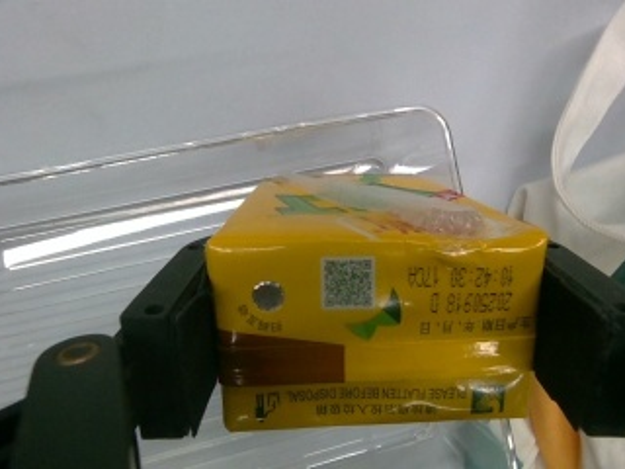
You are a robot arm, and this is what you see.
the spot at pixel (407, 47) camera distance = 22.2 cm
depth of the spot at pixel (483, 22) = 22.7 cm
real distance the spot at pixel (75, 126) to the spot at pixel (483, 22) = 21.7 cm
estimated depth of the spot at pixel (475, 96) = 22.7 cm
